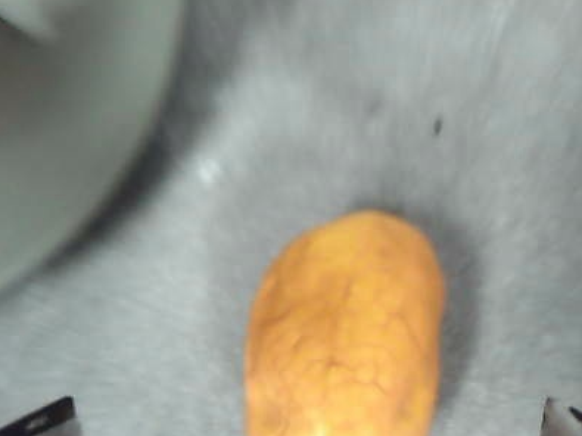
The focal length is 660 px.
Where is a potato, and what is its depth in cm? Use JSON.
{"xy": [342, 360], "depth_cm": 17.8}
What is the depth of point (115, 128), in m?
0.213
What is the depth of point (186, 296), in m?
0.249
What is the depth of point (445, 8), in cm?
24.7
